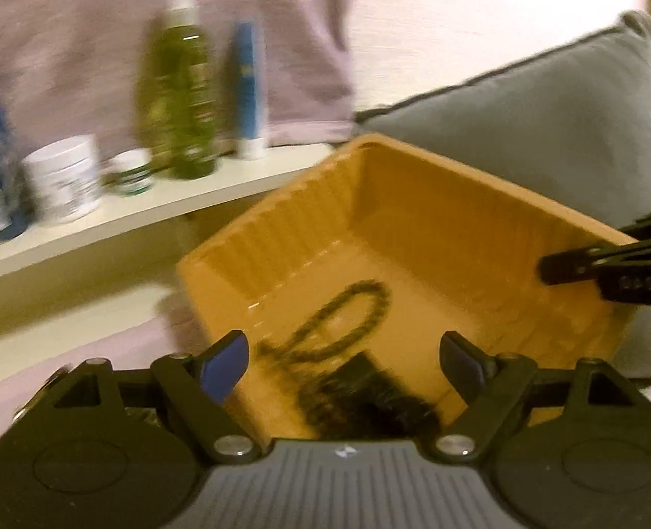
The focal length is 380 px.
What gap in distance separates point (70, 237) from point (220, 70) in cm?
20.5

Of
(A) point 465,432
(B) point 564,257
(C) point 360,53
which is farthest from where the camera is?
(C) point 360,53

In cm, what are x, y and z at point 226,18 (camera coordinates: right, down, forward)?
(-9.7, -23.1, 29.6)

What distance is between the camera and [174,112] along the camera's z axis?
11.20 inches

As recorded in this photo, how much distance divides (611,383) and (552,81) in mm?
319

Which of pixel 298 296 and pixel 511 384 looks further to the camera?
pixel 298 296

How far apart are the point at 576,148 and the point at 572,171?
0.070 ft

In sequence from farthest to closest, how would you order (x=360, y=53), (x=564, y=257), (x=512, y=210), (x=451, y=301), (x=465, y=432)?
(x=360, y=53) > (x=451, y=301) > (x=512, y=210) > (x=564, y=257) > (x=465, y=432)

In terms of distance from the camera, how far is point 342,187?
0.336m

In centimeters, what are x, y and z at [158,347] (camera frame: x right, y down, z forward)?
(-13.3, 6.7, 27.7)

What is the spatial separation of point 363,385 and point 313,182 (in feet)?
0.615

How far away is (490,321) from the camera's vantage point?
242 mm

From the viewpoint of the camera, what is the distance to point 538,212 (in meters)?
0.211

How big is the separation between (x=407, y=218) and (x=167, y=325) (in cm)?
22.7

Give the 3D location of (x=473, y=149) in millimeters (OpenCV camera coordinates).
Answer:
(140, -108, 329)

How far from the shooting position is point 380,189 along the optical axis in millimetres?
340

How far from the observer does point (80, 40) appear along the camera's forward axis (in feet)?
0.755

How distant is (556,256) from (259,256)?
228 millimetres

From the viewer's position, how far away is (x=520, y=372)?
8.5 centimetres

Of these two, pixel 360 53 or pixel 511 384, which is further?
pixel 360 53

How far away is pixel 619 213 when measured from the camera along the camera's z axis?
0.855 ft

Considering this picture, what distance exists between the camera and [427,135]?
0.365 meters

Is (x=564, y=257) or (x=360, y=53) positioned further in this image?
(x=360, y=53)
